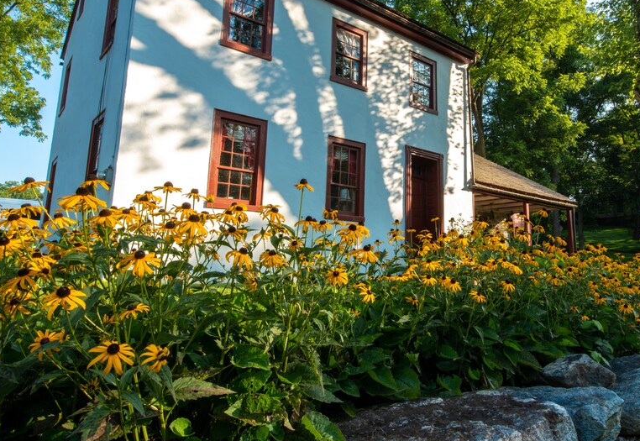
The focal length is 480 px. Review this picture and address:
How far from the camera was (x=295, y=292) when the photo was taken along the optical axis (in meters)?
2.10

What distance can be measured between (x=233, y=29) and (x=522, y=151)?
17450mm

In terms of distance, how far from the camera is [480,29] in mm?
18755

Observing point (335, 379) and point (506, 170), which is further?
point (506, 170)

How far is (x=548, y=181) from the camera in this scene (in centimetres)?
2523

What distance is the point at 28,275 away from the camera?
156cm

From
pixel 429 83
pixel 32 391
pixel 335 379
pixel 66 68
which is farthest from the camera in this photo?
pixel 66 68

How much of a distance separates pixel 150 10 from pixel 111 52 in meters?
1.22

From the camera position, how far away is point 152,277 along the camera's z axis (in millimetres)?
1926

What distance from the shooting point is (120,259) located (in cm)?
177

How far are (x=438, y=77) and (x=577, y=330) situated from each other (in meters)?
9.33

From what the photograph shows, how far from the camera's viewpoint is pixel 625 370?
312cm

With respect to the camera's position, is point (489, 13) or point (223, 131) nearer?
point (223, 131)

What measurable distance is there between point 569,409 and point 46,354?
88.5 inches

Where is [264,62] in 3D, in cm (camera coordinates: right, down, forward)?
(-97, -289, 862)

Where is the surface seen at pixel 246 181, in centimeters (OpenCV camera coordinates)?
(-122, -71, 837)

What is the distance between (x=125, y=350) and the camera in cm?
152

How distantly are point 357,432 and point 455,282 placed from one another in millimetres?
1063

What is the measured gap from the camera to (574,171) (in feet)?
92.6

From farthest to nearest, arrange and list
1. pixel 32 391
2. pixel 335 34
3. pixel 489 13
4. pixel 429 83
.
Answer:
1. pixel 489 13
2. pixel 429 83
3. pixel 335 34
4. pixel 32 391

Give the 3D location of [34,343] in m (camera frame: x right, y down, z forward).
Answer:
(-0.90, 0.38, 1.68)

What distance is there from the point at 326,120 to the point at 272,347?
300 inches

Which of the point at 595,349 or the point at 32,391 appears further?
the point at 595,349
